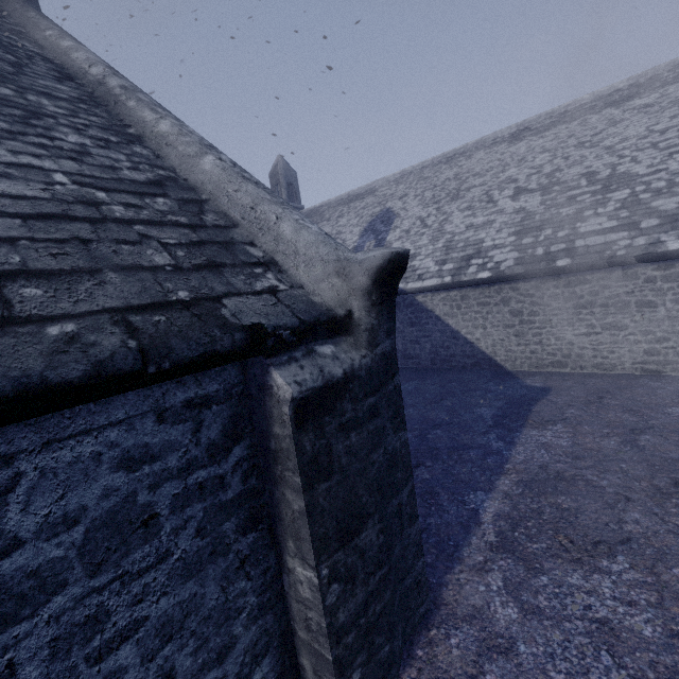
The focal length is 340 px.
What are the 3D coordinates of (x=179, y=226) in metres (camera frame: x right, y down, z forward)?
(-1.22, -0.86, 2.59)

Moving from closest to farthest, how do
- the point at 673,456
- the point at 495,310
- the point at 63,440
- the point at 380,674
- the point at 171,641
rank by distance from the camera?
the point at 63,440 < the point at 171,641 < the point at 380,674 < the point at 673,456 < the point at 495,310

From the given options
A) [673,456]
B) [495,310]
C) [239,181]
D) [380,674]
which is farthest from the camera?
[495,310]

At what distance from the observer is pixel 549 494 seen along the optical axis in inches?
178

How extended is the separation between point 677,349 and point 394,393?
902cm

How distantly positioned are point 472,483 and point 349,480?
351 centimetres

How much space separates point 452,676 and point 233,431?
2.60 meters

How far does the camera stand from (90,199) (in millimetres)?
2348

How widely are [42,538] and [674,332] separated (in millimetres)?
11154

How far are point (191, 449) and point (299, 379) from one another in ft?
2.33

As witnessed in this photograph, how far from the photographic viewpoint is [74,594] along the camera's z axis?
1.48m

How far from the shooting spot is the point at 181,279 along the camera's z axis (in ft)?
6.94

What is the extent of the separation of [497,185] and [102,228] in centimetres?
1389

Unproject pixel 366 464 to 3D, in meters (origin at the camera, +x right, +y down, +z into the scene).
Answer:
(0.19, 0.90, 2.44)

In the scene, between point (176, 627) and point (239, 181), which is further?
point (239, 181)

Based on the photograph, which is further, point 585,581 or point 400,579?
point 585,581

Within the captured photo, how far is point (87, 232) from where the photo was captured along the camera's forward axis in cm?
207

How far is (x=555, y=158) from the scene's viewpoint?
38.9ft

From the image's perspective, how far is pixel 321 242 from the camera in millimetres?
2799

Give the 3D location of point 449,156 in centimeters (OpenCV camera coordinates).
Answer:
(528, -879, 1631)

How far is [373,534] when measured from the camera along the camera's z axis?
248cm

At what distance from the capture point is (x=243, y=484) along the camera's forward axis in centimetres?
212

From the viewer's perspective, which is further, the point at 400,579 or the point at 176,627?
the point at 400,579
